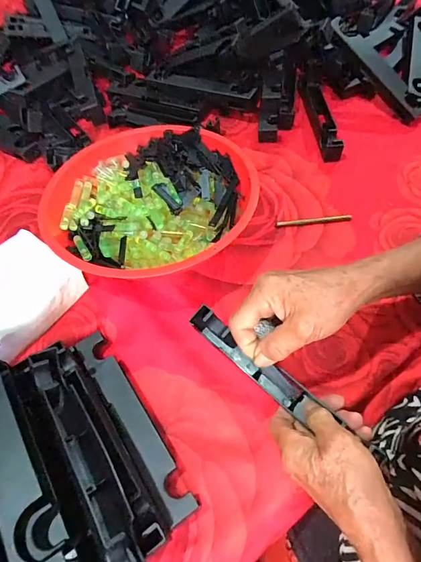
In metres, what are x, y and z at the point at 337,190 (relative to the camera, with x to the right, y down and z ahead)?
(0.177, -0.125, 0.521)

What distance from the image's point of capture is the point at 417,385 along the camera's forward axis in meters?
0.40

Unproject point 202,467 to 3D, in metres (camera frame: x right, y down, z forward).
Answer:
(-0.007, 0.164, 0.328)

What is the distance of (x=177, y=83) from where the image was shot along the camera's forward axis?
2.101 feet

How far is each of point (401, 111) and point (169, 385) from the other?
54.4 centimetres

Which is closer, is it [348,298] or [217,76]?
[348,298]

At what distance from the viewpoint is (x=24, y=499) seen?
0.770 feet

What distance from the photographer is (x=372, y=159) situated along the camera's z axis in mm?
551

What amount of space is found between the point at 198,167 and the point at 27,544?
1.317 ft

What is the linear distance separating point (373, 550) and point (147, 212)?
379 mm

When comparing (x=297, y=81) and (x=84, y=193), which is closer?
(x=84, y=193)

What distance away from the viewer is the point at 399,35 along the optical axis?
656 mm

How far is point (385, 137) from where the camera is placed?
57.7cm

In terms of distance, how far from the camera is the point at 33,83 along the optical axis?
0.70m

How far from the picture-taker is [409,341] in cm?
38.8

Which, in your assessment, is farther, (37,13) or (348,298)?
(37,13)

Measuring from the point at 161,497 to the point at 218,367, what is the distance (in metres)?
0.12

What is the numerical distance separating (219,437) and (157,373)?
87mm

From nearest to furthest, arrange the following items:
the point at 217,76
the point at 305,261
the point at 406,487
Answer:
the point at 406,487 → the point at 305,261 → the point at 217,76

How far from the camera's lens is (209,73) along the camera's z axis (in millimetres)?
618

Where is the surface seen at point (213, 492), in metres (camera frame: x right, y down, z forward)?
(0.003, 0.180, 0.318)

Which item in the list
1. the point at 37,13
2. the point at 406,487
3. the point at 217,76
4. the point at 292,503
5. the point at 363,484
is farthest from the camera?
the point at 37,13

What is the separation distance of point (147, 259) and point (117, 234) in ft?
0.18
